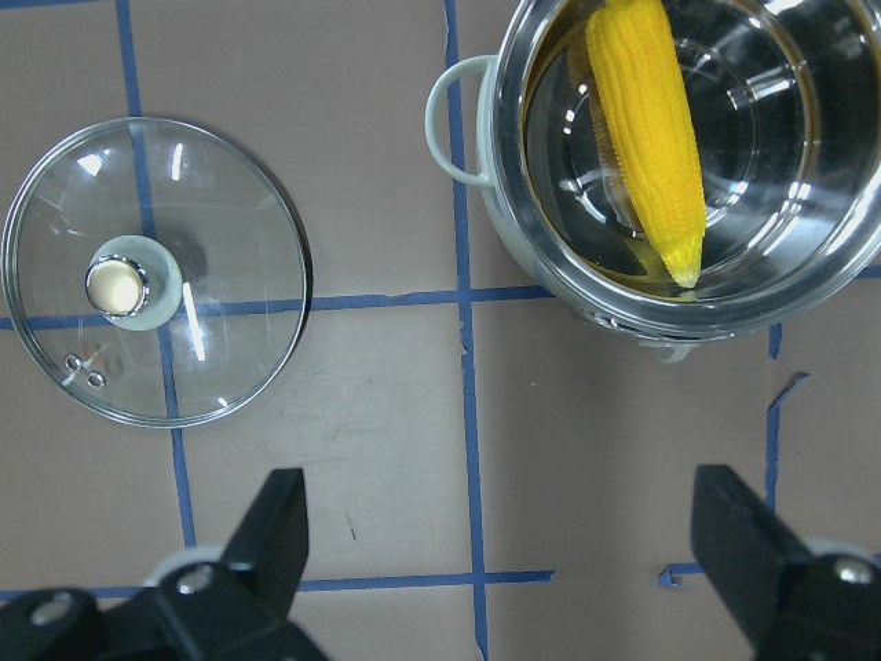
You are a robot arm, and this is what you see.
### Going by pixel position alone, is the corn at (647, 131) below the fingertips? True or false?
False.

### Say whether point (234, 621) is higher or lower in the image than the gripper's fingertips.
Lower.

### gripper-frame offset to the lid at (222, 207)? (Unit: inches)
Left 7.6 inches; up 2.4 inches; forward 13.6 inches.

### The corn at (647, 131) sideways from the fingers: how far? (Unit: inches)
Right 4.0 inches.

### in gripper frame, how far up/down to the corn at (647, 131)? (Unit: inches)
Up 4.2 inches.

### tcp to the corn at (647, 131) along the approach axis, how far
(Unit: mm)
263 millimetres.

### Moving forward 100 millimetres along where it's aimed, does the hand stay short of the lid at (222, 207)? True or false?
True.

